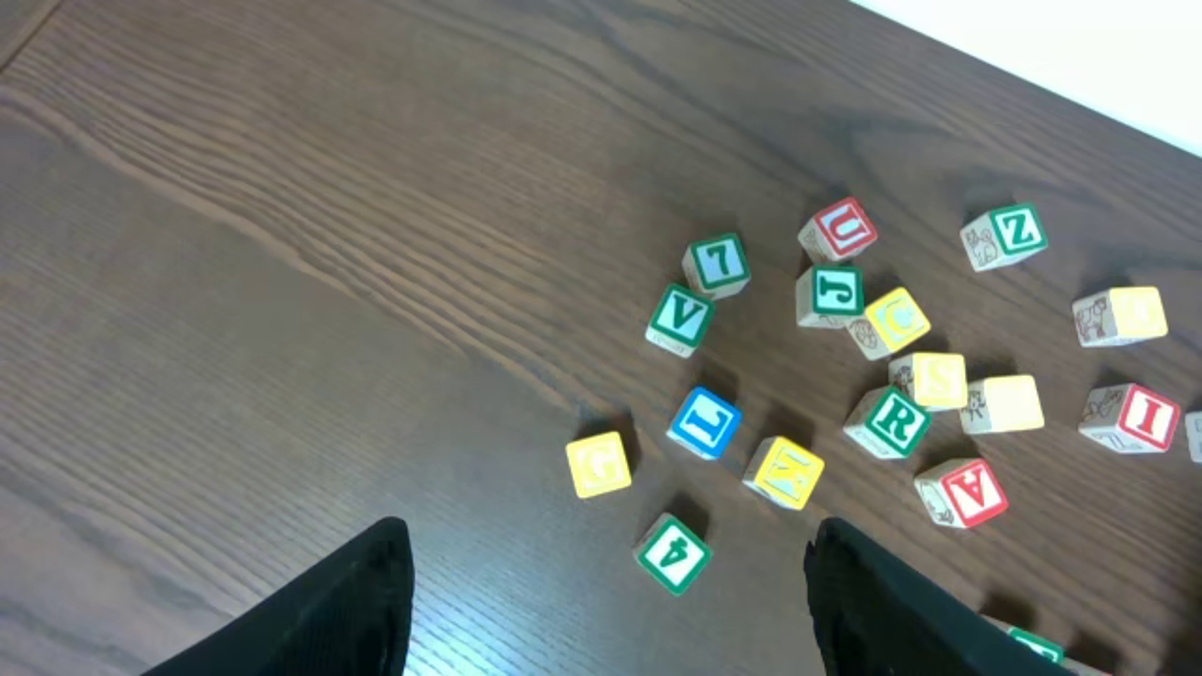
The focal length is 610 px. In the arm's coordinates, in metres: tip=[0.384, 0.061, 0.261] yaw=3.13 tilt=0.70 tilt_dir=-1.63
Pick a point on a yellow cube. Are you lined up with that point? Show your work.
Yellow cube: pixel (598, 466)
Spot straight below the gripper: (582, 506)
Error right in the picture ≈ 0.008 m
Error up in the picture ≈ 0.022 m
Picture right, in the arm's axes = (cos(yaw), sin(yaw)) = (cos(3.13), sin(3.13)) = (-1.000, 0.012)
Picture up, in the arm's axes = (-sin(yaw), cos(yaw)) = (-0.012, -1.000)
Move = error right · picture right + error up · picture up = 0.008 · (-1.000, 0.012) + 0.022 · (-0.012, -1.000) = (-0.008, -0.022) m
New position = tip + move = (0.384, 0.061) + (-0.008, -0.022) = (0.376, 0.039) m
Distance to move = √((-0.008)² + (-0.022)²) = 0.023 m
Lined up (within 0.02 m)? 0.023 ≥ 0.02, so no
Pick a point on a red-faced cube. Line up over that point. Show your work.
Red-faced cube: pixel (836, 235)
Spot straight below the gripper: (582, 506)
Error right in the picture ≈ 0.147 m
Error up in the picture ≈ 0.158 m
Picture right, in the arm's axes = (cos(yaw), sin(yaw)) = (cos(3.13), sin(3.13)) = (-1.000, 0.012)
Picture up, in the arm's axes = (-sin(yaw), cos(yaw)) = (-0.012, -1.000)
Move = error right · picture right + error up · picture up = 0.147 · (-1.000, 0.012) + 0.158 · (-0.012, -1.000) = (-0.149, -0.156) m
New position = tip + move = (0.384, 0.061) + (-0.149, -0.156) = (0.235, -0.095) m
Distance to move = √((-0.149)² + (-0.156)²) = 0.216 m
Already lined up (within 0.02 m)? 0.216 ≥ 0.02, so no
